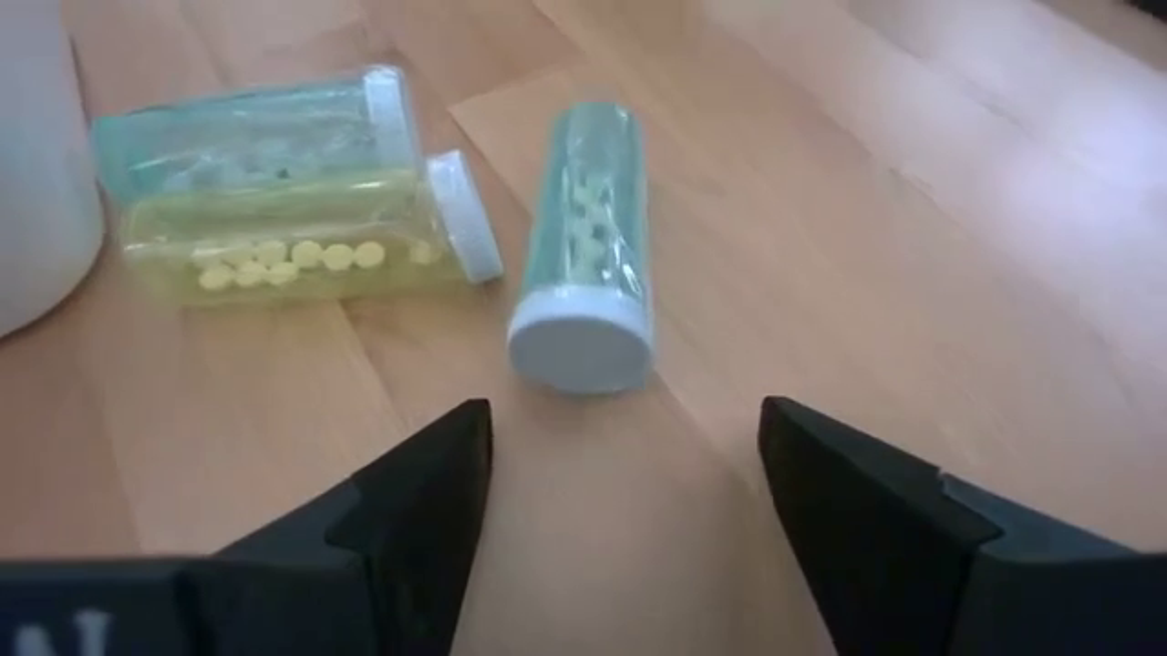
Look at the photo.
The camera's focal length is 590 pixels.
The breadth of the pill bottle at pixel [378, 230] is about 0.023 m.
Physically, the pill bottle at pixel [378, 230] is about 0.069 m in length.
From the lens, the pill bottle at pixel [378, 230] is about 0.114 m away.
